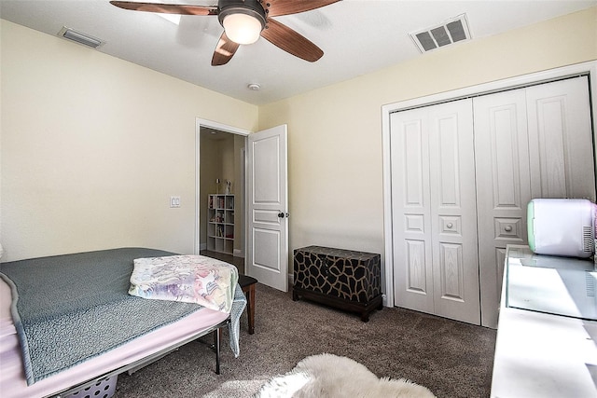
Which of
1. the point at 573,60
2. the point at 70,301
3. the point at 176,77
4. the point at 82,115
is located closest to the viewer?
the point at 70,301

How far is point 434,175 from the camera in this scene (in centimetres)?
267

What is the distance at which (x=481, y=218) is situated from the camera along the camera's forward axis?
2438 millimetres

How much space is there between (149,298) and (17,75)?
222cm

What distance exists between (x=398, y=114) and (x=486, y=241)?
1.47m

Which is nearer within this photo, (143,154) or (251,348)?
(251,348)

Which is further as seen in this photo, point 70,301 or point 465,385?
point 465,385

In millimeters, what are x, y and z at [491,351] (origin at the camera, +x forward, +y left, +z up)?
(2047, -1419, -1127)

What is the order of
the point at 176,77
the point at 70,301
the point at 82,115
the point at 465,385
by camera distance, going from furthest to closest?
the point at 176,77 → the point at 82,115 → the point at 465,385 → the point at 70,301

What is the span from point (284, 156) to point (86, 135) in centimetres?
200

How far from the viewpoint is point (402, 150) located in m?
2.86

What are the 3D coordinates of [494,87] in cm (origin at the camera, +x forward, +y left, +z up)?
(235, -166, 95)

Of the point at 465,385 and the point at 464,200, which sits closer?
the point at 465,385

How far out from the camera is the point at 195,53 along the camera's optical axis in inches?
104

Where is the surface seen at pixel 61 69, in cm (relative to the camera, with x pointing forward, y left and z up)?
(240, 205, 112)

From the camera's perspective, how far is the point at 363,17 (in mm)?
2127

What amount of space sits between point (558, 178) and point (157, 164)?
3636 mm

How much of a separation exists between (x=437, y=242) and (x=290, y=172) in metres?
1.98

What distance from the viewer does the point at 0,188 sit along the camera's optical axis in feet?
6.93

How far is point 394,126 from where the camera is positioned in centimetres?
292

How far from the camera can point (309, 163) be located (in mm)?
3578

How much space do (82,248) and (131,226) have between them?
0.43 meters

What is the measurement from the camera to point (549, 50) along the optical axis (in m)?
2.15
